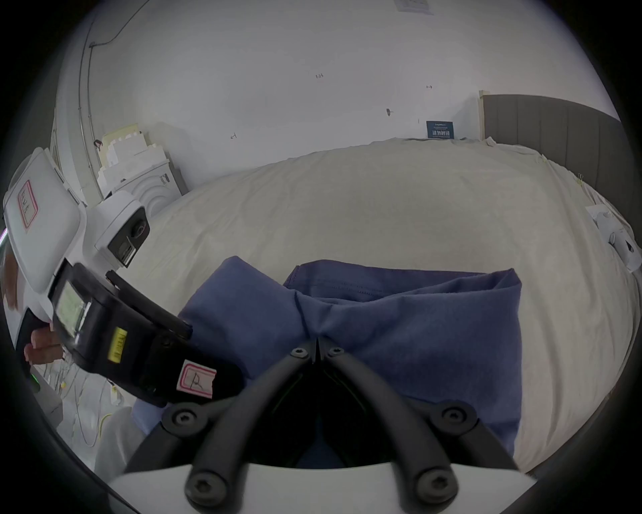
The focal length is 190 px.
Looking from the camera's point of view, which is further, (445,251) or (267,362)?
(445,251)

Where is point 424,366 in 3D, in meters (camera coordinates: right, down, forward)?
(0.063, 0.066, 0.092)

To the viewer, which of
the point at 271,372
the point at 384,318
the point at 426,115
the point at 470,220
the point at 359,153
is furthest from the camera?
the point at 426,115

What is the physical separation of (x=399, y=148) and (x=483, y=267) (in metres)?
0.65

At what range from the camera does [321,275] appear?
0.17 m

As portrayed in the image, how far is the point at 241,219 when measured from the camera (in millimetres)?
332

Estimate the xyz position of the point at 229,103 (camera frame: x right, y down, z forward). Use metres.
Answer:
(-0.598, -1.003, 0.872)

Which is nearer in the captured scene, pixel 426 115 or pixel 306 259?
pixel 306 259

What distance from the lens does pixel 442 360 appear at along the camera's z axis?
8.9cm

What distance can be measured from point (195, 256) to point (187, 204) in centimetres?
59.9

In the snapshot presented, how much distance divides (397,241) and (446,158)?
41.7 centimetres

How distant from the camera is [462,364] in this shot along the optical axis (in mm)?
83

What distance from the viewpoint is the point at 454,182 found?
277 mm

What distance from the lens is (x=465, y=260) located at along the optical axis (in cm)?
14.9

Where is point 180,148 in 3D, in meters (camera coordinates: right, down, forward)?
(-1.131, -0.875, 1.085)

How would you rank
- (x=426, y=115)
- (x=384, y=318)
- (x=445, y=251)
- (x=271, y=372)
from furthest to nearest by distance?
(x=426, y=115)
(x=445, y=251)
(x=384, y=318)
(x=271, y=372)

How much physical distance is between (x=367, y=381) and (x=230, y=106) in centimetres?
145.3

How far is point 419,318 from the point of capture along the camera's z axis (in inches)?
4.24

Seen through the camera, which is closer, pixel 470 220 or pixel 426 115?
pixel 470 220

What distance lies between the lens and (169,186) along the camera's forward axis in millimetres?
1080

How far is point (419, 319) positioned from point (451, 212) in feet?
0.59

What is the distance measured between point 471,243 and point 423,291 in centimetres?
9.8

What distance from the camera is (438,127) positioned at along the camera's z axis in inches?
31.51
